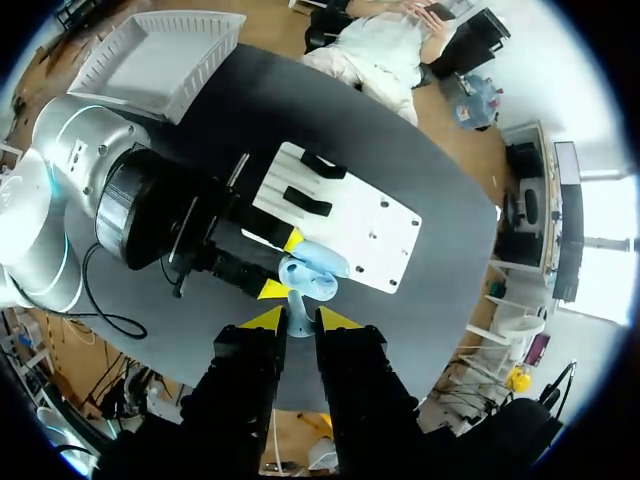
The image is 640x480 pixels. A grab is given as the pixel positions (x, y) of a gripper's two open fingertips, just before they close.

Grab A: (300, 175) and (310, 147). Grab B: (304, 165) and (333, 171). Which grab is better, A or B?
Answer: A

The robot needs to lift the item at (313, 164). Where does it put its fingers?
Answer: [[314, 179], [324, 157]]

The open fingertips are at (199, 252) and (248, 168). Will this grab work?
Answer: No

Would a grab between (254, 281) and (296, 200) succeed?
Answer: Yes

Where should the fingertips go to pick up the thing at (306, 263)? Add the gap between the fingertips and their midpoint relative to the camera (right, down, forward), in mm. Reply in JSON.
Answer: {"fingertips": [[256, 285], [305, 211]], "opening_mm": 78, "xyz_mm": [-23, 13, 180]}

